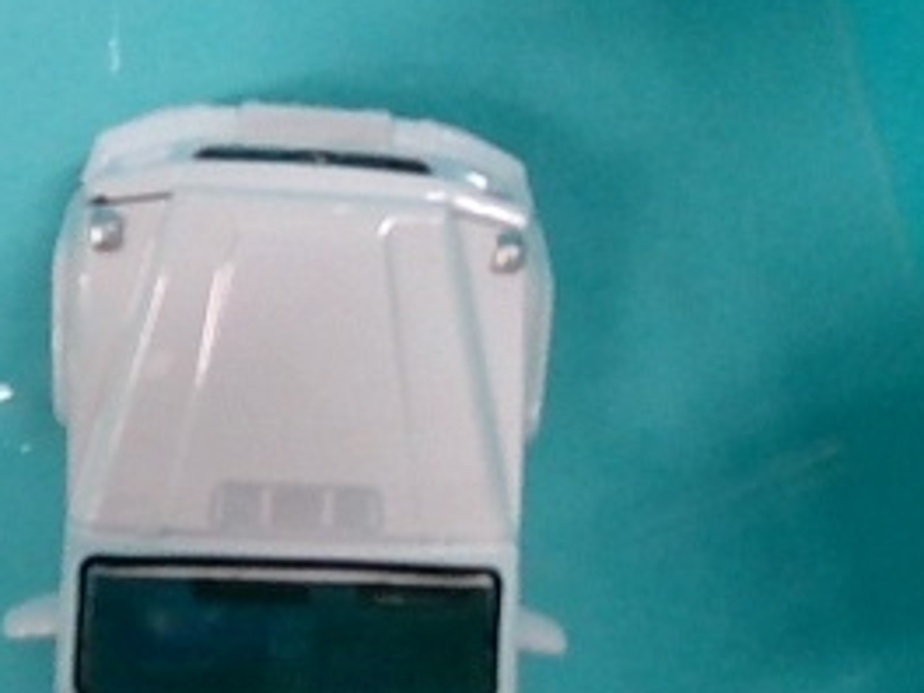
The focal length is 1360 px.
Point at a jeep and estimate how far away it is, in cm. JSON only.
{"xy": [306, 414], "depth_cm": 13.2}
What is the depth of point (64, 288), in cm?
13.6
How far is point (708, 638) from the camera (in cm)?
19.2
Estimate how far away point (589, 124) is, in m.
0.17
